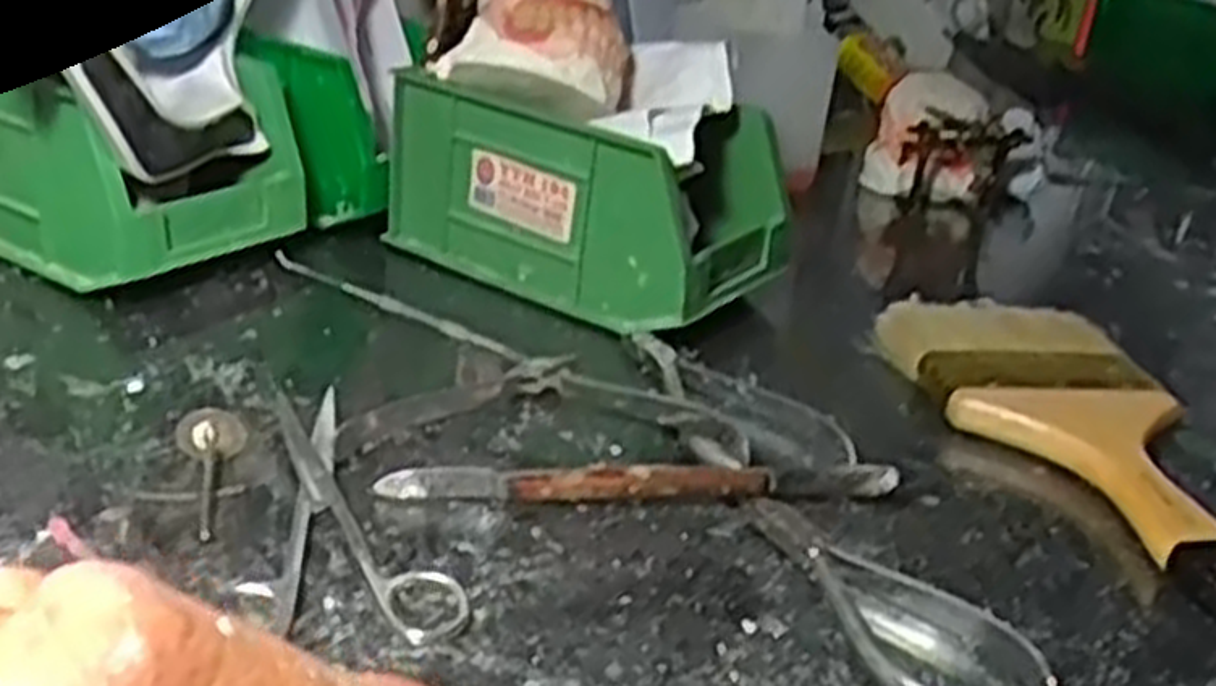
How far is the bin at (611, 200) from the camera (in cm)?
60.2
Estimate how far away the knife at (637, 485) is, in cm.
43.1
